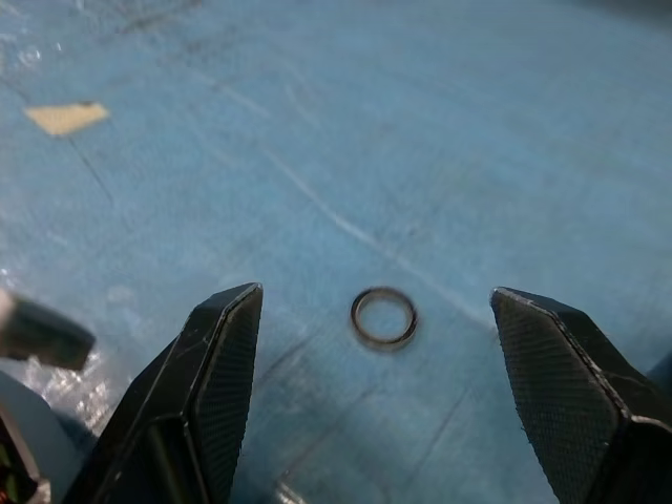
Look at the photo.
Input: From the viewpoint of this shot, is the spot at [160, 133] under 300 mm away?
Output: yep
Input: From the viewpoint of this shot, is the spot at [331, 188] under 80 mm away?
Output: nope
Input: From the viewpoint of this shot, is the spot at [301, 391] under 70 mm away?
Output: nope
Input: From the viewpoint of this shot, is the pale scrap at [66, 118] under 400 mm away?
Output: yep
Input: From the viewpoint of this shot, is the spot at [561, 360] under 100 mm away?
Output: yep
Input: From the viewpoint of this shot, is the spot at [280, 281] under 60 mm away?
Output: nope
